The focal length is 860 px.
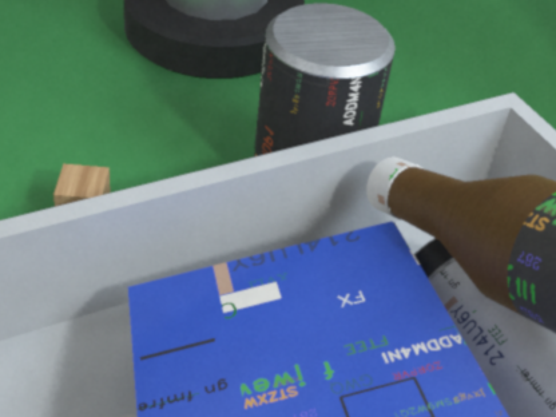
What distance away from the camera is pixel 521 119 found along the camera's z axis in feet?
1.647

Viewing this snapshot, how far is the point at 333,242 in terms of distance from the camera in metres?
0.428

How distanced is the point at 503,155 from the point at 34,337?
29.2cm

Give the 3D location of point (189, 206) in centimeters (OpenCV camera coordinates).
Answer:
(-4.5, -0.1, 43.9)

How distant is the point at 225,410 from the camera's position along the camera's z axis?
34.6 cm

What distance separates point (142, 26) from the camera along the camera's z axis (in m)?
0.617

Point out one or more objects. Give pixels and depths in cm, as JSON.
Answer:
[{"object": "can", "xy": [321, 76], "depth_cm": 46.0}]

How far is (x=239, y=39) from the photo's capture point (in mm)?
608

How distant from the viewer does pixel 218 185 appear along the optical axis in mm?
438

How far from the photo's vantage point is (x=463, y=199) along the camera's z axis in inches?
15.46

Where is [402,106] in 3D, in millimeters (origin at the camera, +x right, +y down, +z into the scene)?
(91, -74, 626)

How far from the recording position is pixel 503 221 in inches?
14.27
